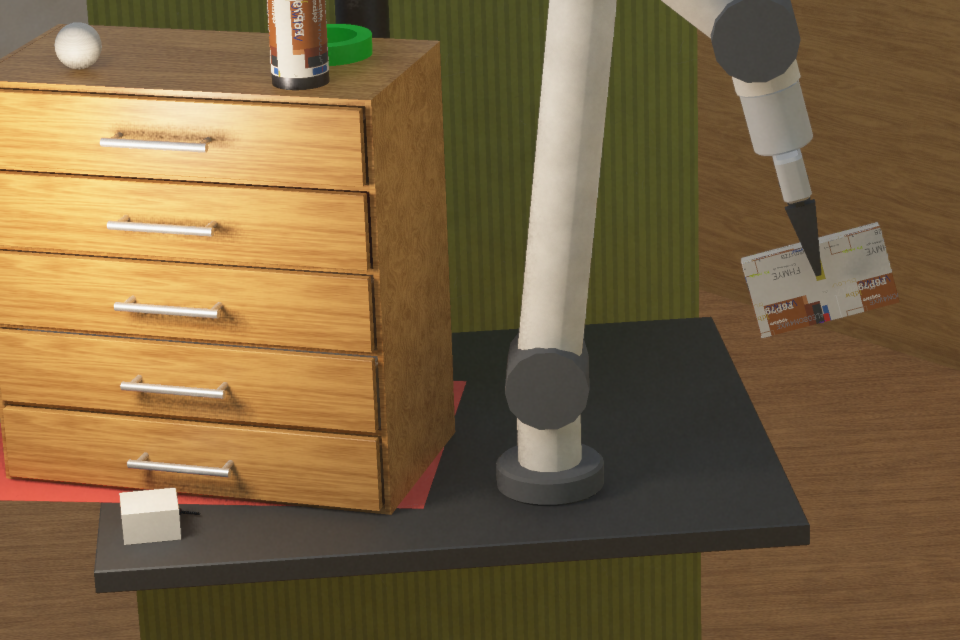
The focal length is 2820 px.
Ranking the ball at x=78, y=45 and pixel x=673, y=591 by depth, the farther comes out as pixel x=673, y=591.
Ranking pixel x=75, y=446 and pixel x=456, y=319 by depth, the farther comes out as pixel x=456, y=319.
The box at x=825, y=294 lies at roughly 3.38 m from the camera.
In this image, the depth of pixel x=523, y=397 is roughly 3.42 m.
